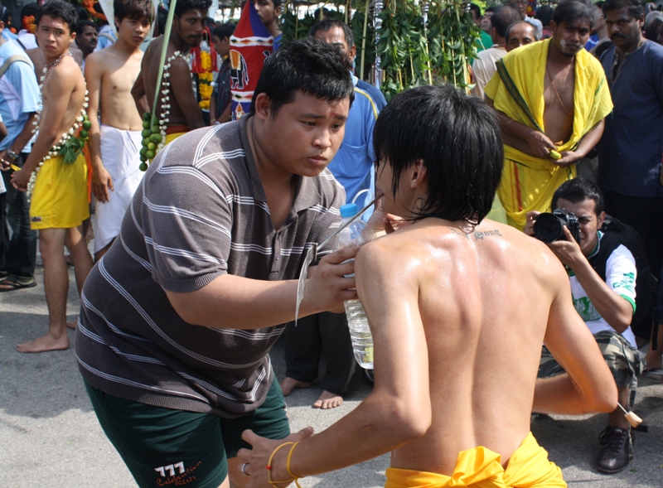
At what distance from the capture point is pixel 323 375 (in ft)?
14.0

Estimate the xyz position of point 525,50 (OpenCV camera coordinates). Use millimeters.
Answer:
(1291, -1289, 4699)

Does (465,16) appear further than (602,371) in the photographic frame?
Yes

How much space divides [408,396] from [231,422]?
3.88 ft

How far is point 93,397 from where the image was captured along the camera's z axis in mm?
2166

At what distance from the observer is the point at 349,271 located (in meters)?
1.68

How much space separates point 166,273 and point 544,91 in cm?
356

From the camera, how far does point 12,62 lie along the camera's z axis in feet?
17.7

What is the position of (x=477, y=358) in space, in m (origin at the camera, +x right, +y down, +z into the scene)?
(0.32, 0.25, 1.53)

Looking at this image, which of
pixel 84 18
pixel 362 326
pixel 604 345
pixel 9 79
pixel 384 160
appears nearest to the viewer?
pixel 384 160

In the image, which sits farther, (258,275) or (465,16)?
(465,16)

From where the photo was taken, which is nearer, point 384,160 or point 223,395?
point 384,160

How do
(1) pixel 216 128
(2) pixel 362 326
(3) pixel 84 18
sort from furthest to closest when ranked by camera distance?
(3) pixel 84 18, (2) pixel 362 326, (1) pixel 216 128

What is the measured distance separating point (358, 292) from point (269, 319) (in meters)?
0.41

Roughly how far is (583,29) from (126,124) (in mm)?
3113

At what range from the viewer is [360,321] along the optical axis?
2.46 meters

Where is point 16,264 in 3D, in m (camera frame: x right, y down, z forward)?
(-2.57, 0.17, 5.74)

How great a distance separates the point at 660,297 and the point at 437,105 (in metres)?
3.00

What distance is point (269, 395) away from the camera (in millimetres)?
2436

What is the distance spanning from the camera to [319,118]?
6.31 ft

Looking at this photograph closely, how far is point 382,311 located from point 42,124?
370 centimetres

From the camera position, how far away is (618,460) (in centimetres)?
320

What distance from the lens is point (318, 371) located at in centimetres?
429
